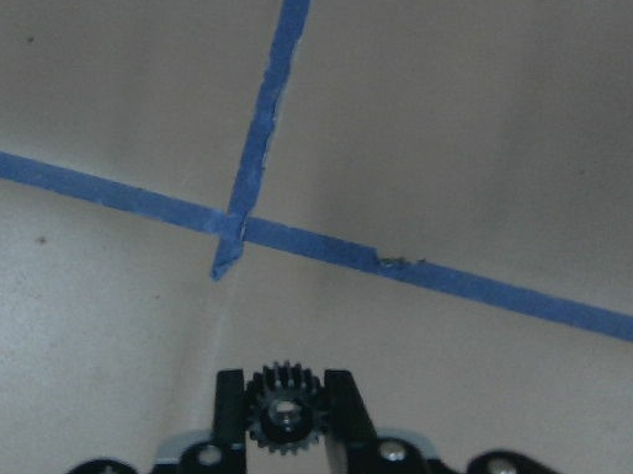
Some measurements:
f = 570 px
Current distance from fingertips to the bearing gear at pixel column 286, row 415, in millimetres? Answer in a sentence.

The distance from the fingertips to the bearing gear at pixel column 286, row 415 is 8 mm.

